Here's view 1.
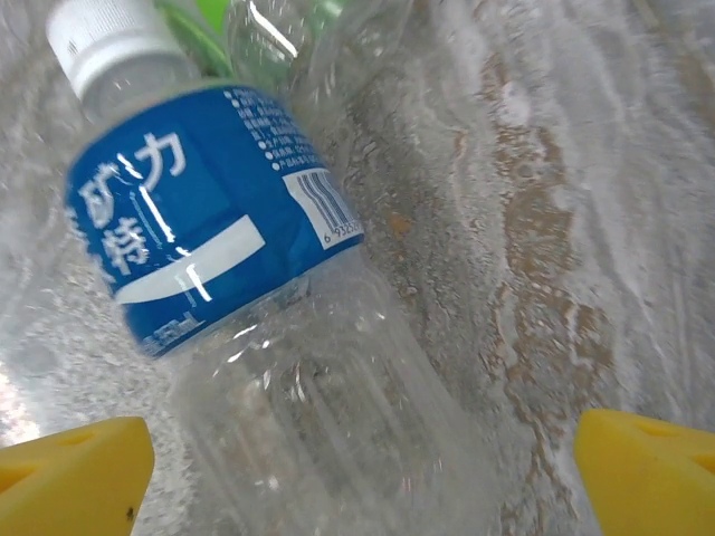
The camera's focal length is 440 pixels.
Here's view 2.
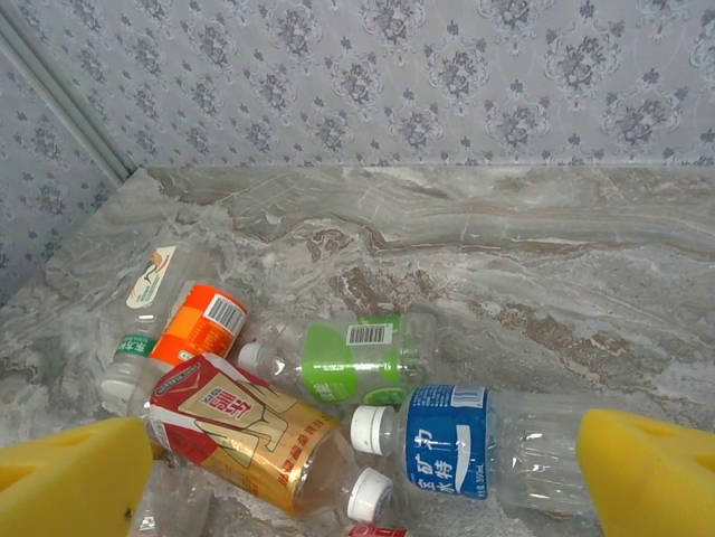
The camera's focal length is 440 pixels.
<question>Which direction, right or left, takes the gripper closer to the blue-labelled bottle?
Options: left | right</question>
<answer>right</answer>
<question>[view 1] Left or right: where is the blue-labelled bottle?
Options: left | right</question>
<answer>left</answer>
